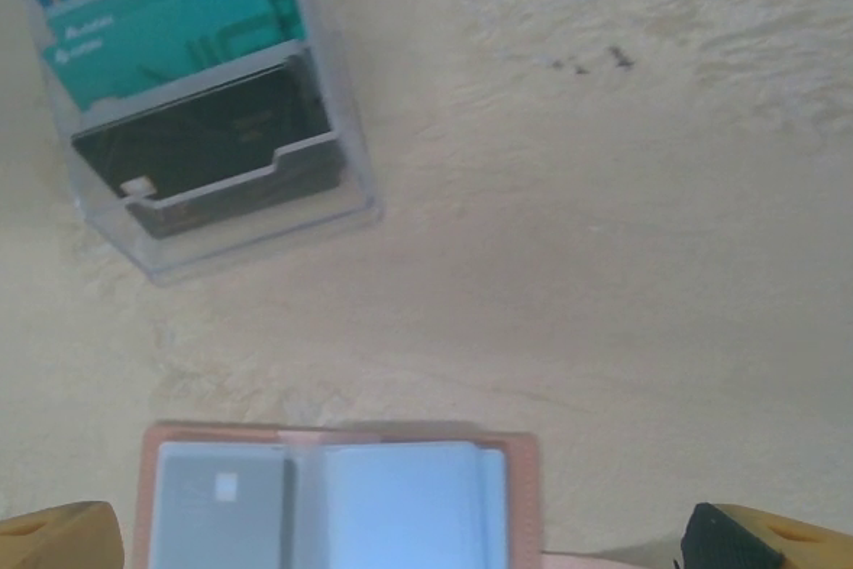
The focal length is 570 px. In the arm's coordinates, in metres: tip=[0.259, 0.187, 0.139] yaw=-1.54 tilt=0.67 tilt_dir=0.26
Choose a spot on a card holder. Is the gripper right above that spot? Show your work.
Card holder: pixel (417, 561)
Going straight down, the gripper lands at: (463, 477)
Offset right in the image ≈ -0.018 m
Offset up in the image ≈ -0.030 m
Image right, in the arm's axes = (cos(yaw), sin(yaw)) = (cos(-1.54), sin(-1.54)) = (0.031, -1.000)
Image up, in the arm's axes = (-sin(yaw), cos(yaw)) = (1.000, 0.031)
Move = offset right × image right + offset up × image up = -0.018 × (0.031, -1.000) + (-0.030) × (1.000, 0.031) = (-0.031, 0.017) m
Goal = tip + move = (0.259, 0.187) + (-0.031, 0.017) = (0.228, 0.204) m
Length of the move = √((-0.031)² + 0.017²) = 0.035 m
Lined up (within 0.02 m)? 0.035 ≥ 0.02, so no
